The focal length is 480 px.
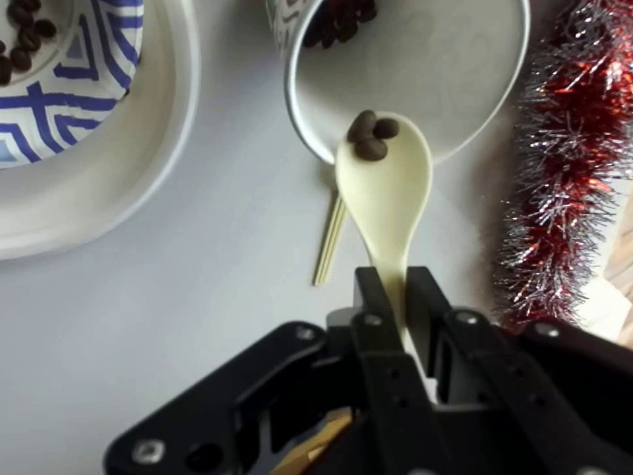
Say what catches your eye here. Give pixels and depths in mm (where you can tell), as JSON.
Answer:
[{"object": "white spoon", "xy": [386, 192], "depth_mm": 172}, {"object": "coffee cup", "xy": [410, 86]}]

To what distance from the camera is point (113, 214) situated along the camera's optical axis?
27.2 centimetres

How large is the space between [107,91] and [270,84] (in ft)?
0.311

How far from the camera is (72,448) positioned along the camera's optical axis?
1.382ft

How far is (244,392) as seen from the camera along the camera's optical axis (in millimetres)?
97

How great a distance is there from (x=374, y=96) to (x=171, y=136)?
10.6cm

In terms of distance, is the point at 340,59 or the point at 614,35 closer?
the point at 340,59

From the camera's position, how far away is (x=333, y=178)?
0.336 m

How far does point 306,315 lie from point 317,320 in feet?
0.053

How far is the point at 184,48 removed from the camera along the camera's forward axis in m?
0.230

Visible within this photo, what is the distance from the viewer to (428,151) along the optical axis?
175mm

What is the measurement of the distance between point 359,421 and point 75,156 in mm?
228

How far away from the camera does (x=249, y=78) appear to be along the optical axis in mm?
271

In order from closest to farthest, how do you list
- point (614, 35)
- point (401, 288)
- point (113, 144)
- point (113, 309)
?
point (401, 288), point (113, 144), point (614, 35), point (113, 309)

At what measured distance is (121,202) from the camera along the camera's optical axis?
26.8 cm

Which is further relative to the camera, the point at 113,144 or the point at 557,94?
the point at 557,94

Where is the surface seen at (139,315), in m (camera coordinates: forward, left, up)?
(0.353, 0.130, -0.057)

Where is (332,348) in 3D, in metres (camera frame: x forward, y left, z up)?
(0.122, -0.004, -0.028)
